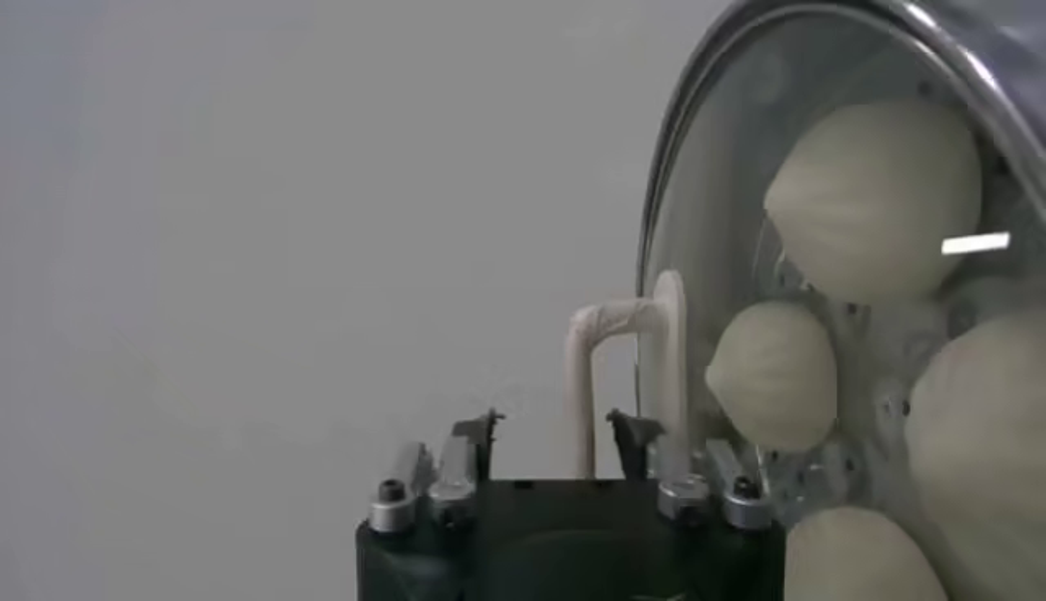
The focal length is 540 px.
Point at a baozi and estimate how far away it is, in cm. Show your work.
Position in the image: (772, 368)
Opposite edges: (771, 302), (771, 448)
Size in pixels = 448 - 302 = 146 px
True size ≈ 7.5 cm
Distance from the camera = focal length × true size / size in pixels = 540 × 7.5 / 146 = 27.7 cm
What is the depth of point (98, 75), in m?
0.462
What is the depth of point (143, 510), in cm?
47.6
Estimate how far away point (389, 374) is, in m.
0.515
